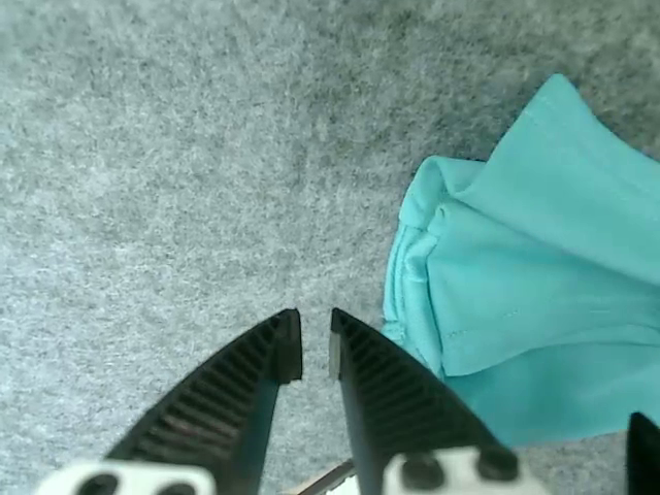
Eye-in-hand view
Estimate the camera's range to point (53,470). 9.3 in.
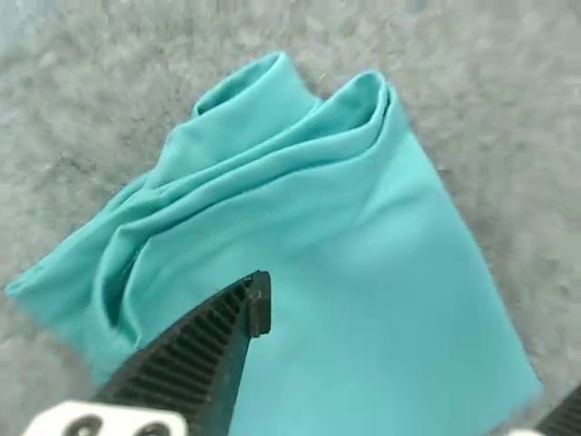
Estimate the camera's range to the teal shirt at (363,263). 5.9 in.
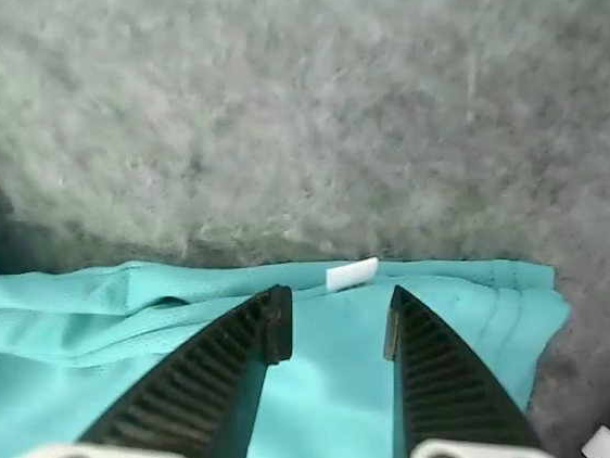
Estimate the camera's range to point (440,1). 4.7 in.
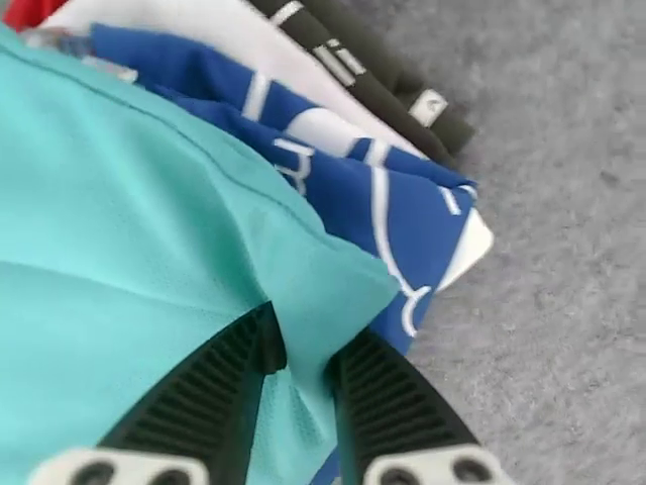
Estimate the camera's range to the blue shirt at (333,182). 6.2 in.
